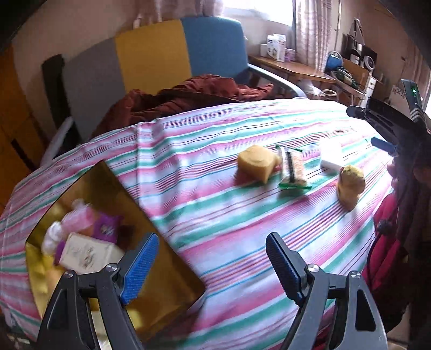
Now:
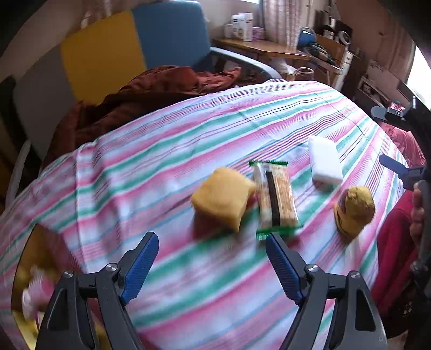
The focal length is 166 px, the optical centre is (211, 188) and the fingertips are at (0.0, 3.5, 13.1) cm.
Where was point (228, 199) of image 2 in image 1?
[261, 158]
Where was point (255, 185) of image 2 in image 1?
[279, 157]
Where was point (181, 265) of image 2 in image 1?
[224, 199]
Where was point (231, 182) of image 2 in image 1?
[263, 151]
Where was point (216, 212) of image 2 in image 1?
[253, 164]
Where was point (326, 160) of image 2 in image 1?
[332, 153]
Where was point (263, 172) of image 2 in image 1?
[284, 151]
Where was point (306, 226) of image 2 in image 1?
[313, 191]
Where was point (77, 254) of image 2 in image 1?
[134, 190]
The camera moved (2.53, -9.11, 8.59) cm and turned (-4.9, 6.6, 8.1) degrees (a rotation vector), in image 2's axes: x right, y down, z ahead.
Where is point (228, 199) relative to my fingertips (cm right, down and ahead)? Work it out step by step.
Match in image 1: (261, 158)
Lens distortion: small
Without the rotation = (261, 158) rotated by (4.9, -6.6, -8.1) degrees = (236, 139)
Disparity in y = 139 − 199 = -60 px
Pixels from centre = 139 − 188 = -49 px
Depth = (focal length × move down − pixels from centre × move ahead) / disparity = (166 × (-9.11) − (-49) × 8.59) / (-60) = (-1512.26 − (-420.91)) / (-60) = -1091.35 / (-60) = 18.2 cm
Right of the camera = (x − centre x) × depth / focal length = (228 − 211) × 18.2 / 166 = 1.9 cm
Down from the camera = (y − centre y) × depth / focal length = (199 − 188) × 18.2 / 166 = 1.2 cm
Offset = (right, down, depth) − fingertips = (1.9, 1.2, 18.2) − (0.0, 3.5, 13.1) = (1.9, -2.3, 5.1) cm
If I closed now, would that point be between the fingertips? no
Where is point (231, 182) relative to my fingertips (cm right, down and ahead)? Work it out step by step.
Match in image 1: (263, 151)
Lens distortion: small
Without the rotation = (263, 151) rotated by (4.9, -6.6, -8.1) degrees = (237, 131)
Disparity in y = 131 − 182 = -51 px
Pixels from centre = 131 − 188 = -57 px
Depth = (focal length × move down − pixels from centre × move ahead) / disparity = (166 × (-9.11) − (-57) × 8.59) / (-51) = (-1512.26 − (-489.63)) / (-51) = -1022.63 / (-51) = 20.1 cm
Right of the camera = (x − centre x) × depth / focal length = (231 − 211) × 20.1 / 166 = 2.4 cm
Down from the camera = (y − centre y) × depth / focal length = (182 − 188) × 20.1 / 166 = -0.7 cm
Offset = (right, down, depth) − fingertips = (2.4, -0.7, 20.1) − (0.0, 3.5, 13.1) = (2.4, -4.2, 7.0) cm
If I closed now, would that point be between the fingertips? no
